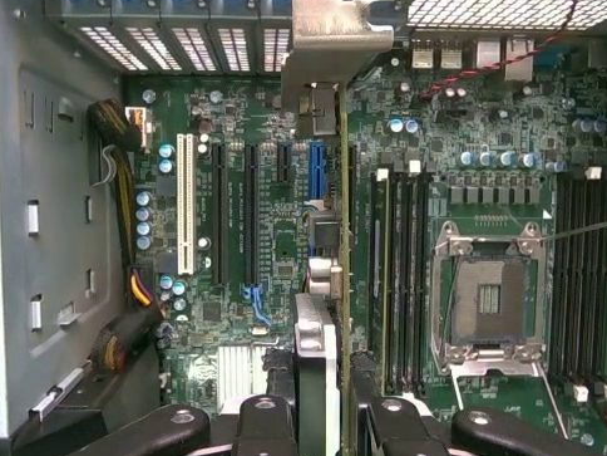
Input: Not the pixel distance, the real one: how far is the spot at pixel (x=463, y=401) from the spot at pixel (x=162, y=425)? In metres, please. Reply in plain English.
Output: The actual distance between the spot at pixel (x=463, y=401) and the spot at pixel (x=162, y=425) is close to 0.290 m.
Input: Tell me the distance from the camera to the spot at pixel (x=213, y=93). In metres, please. Reply in plain English.
Output: The z-distance from the camera to the spot at pixel (x=213, y=93) is 0.309 m.
Input: How far from the camera would you say the spot at pixel (x=463, y=401) is? In metres, please. Reply in plain English.
Output: The spot at pixel (x=463, y=401) sits 0.338 m from the camera.
Input: Range to the spot at pixel (x=65, y=244)? In metres, please. Reply in plain English.
Output: The distance from the camera to the spot at pixel (x=65, y=244) is 0.226 m.
Input: Find the distance between the spot at pixel (x=162, y=425) and the camera. In metres, please. Reply in plain English.
Output: Judging by eye, the spot at pixel (x=162, y=425) is 0.095 m from the camera.
Input: At what distance from the camera does the spot at pixel (x=59, y=199) appear? In metres, please. Reply in plain English.
Output: In this image, the depth of the spot at pixel (x=59, y=199) is roughly 0.218 m.
Input: Judging from the image, how far is the spot at pixel (x=213, y=93) from the spot at pixel (x=65, y=244)? In metres, please. Reply in plain English.
Output: The distance of the spot at pixel (x=213, y=93) from the spot at pixel (x=65, y=244) is about 0.135 m.
